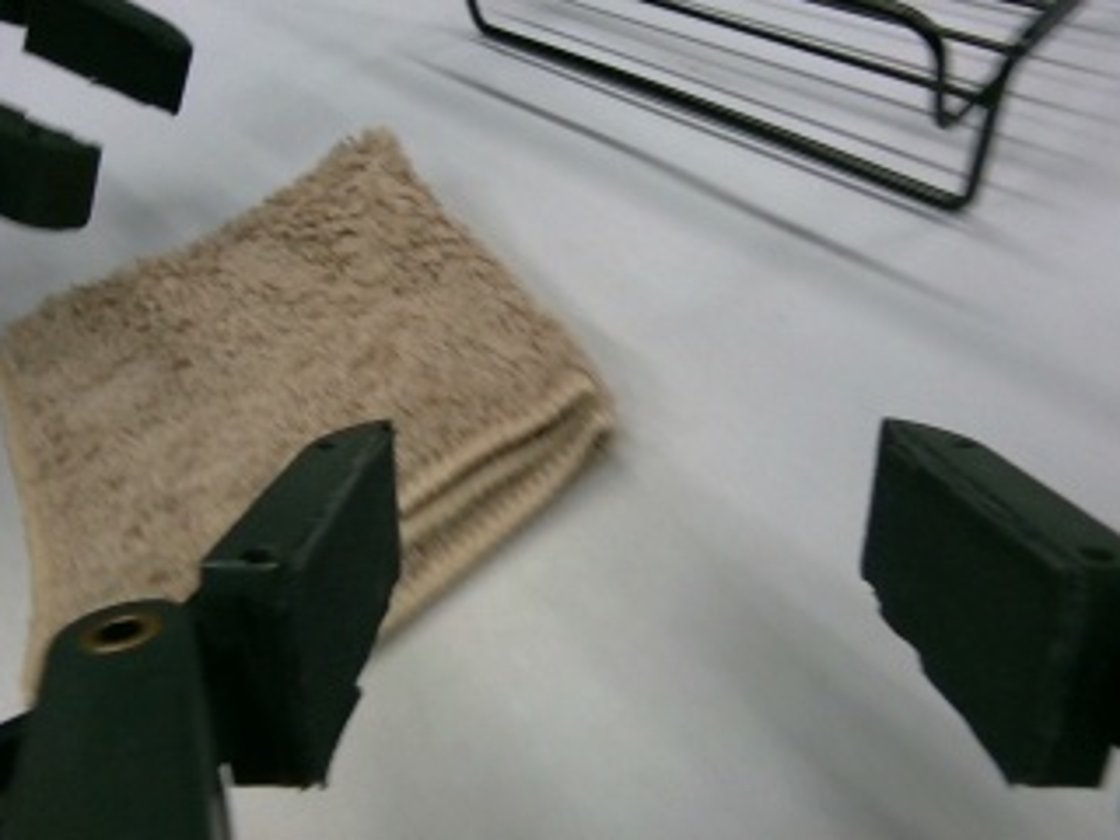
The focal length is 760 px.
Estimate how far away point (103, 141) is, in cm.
31.2
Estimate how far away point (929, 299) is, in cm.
17.7
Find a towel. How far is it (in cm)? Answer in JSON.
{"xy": [337, 313], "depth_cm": 19.5}
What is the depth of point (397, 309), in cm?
19.2
